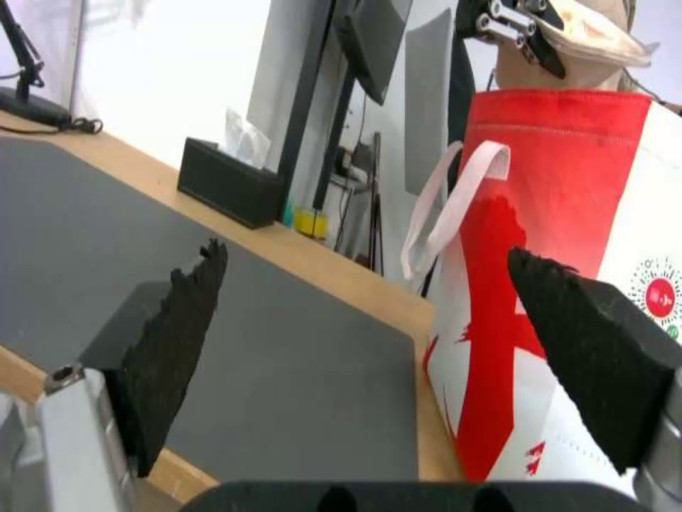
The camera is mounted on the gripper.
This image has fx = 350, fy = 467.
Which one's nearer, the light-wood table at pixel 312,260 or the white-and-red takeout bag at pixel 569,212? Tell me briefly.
the white-and-red takeout bag
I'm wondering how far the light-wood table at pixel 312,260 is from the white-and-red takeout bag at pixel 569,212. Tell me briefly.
It's about 543 millimeters.
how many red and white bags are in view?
There is one red and white bag.
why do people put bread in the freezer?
Freezing bread keeps it from going stale or mouldy for longer.
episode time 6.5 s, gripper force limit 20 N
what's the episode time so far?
The episode time is 6.5 s.
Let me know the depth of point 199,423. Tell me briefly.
I'd say 312 millimeters.
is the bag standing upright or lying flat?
The bag is standing upright.
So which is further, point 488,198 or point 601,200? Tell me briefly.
Point 488,198 is the farther one.
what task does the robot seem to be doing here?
Packing or unpacking a bag.
